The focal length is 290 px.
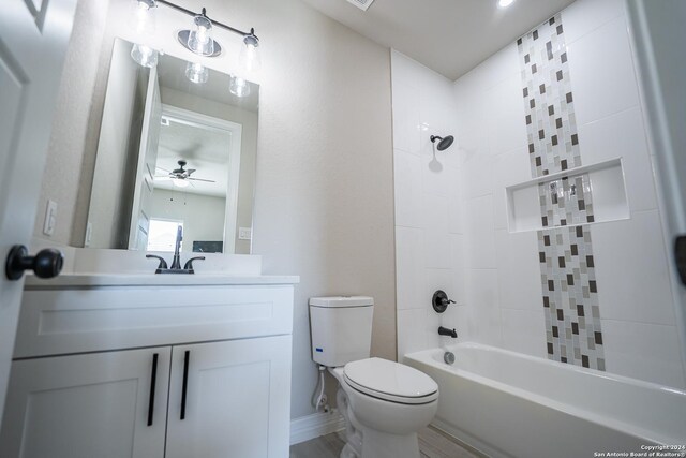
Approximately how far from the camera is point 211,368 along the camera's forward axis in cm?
95

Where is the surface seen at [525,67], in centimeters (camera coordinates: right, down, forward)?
(135, -119, 211)

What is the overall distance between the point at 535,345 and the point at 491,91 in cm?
194

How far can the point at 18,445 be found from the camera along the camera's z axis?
694 millimetres

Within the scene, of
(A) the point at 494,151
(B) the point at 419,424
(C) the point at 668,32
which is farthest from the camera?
(A) the point at 494,151

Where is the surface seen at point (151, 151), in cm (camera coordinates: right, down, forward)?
(-94, -38, 141)

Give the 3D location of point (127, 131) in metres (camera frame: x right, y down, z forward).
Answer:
(-1.01, -0.46, 1.34)

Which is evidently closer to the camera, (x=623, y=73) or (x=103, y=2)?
(x=103, y=2)

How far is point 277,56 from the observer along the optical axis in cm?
176

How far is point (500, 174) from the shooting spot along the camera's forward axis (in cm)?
220

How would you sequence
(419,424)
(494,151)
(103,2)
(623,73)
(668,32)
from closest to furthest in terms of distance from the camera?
(668,32) < (419,424) < (103,2) < (623,73) < (494,151)

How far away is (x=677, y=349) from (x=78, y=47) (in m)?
2.90

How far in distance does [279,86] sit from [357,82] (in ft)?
2.07

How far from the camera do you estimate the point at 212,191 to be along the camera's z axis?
152 centimetres

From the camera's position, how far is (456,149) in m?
2.54

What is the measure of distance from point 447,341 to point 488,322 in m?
0.34

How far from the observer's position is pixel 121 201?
1.30 metres

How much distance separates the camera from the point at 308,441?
1549mm

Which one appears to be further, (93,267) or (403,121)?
(403,121)

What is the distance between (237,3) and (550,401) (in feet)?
8.56

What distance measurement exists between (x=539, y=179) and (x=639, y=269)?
29.3 inches

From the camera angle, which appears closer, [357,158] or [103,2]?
[103,2]

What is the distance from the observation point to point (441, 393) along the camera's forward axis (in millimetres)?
1683
